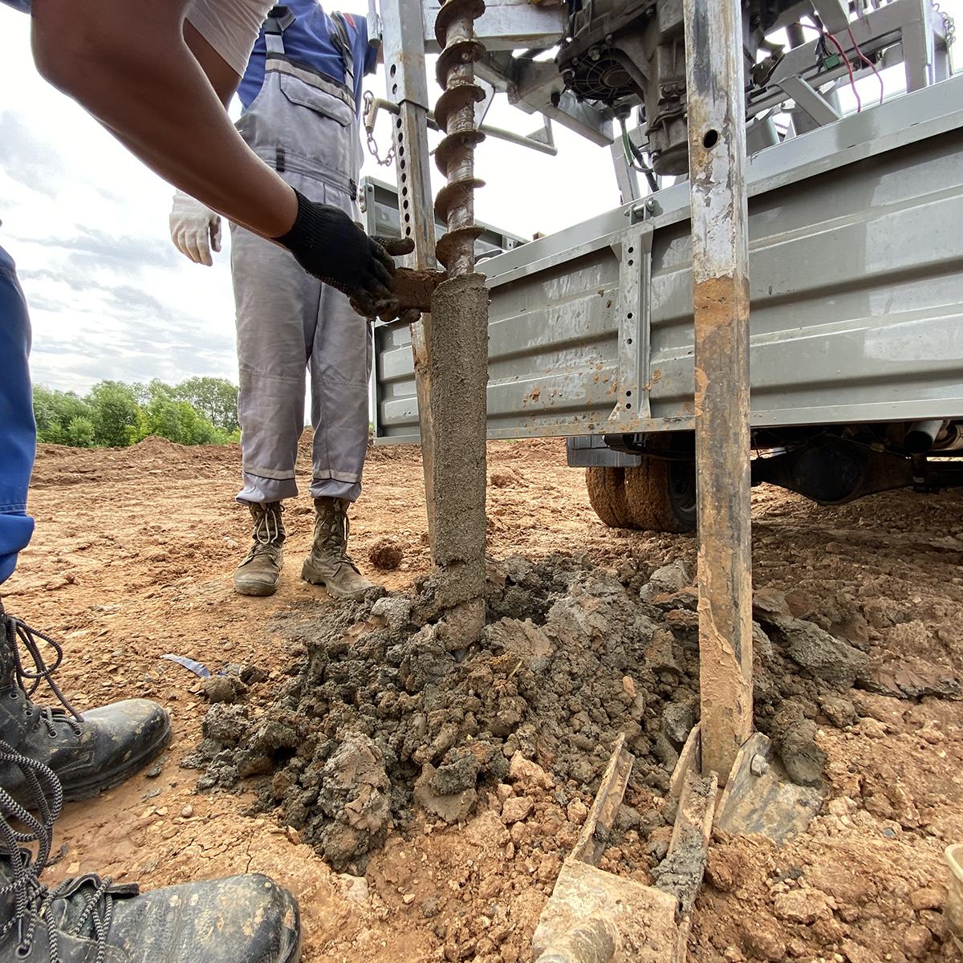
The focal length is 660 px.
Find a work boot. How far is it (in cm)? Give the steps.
Location: (263, 552)
Endpoints: (254, 594), (273, 501)
Size in the image = sqrt((273 - 254)^2 + (594 - 501)^2) = 95 px
Physical size ≈ 24.8 cm
Distance = focal length * physical size / size in the image = 660 * 24.8 / 95 = 172.3 cm
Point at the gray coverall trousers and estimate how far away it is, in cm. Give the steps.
Location: (300, 299)
Endpoints: (278, 38), (297, 492)
Size in the image = sqrt((297 - 278)^2 + (492 - 38)^2) = 454 px
Physical size ≈ 113.9 cm
Distance = focal length * physical size / size in the image = 660 * 113.9 / 454 = 165.6 cm
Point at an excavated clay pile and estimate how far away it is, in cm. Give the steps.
Location: (505, 700)
Endpoints: (182, 764), (950, 683)
Size in the image = sqrt((950 - 182)^2 + (764 - 683)^2) = 772 px
Physical size ≈ 123.6 cm
Distance = focal length * physical size / size in the image = 660 * 123.6 / 772 = 105.7 cm
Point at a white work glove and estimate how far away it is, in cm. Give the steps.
Location: (194, 228)
Endpoints: (179, 191), (209, 266)
Size in the image = sqrt((209 - 179)^2 + (266 - 191)^2) = 81 px
Physical size ≈ 19.7 cm
Distance = focal length * physical size / size in the image = 660 * 19.7 / 81 = 160.5 cm
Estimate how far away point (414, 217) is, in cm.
152.9
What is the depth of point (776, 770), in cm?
96.4
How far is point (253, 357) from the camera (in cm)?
163.6
